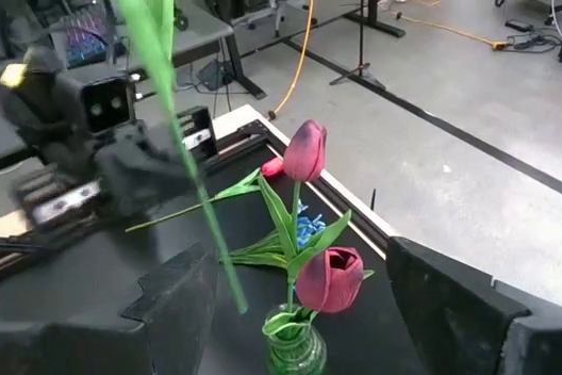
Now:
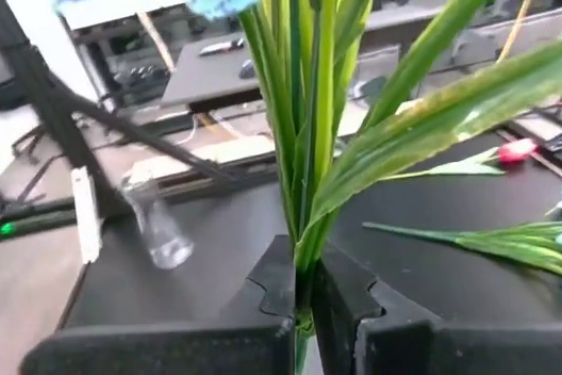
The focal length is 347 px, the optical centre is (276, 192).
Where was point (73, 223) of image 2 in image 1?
out of view
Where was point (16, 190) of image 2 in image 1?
out of view
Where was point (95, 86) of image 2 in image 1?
out of view
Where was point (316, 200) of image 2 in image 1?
moved
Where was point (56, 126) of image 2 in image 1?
out of view
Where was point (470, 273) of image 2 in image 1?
[237, 284]
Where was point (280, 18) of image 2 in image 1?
out of view
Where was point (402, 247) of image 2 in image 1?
hidden
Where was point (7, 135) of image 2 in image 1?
out of view
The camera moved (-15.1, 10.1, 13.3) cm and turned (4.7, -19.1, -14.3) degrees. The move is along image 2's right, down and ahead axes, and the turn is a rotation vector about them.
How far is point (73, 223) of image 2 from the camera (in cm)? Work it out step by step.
In image 1: out of view, so can't triangulate
Depth ≈ 63.3 cm
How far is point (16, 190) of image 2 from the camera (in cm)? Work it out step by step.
In image 1: out of view, so can't triangulate
Depth ≈ 268.6 cm
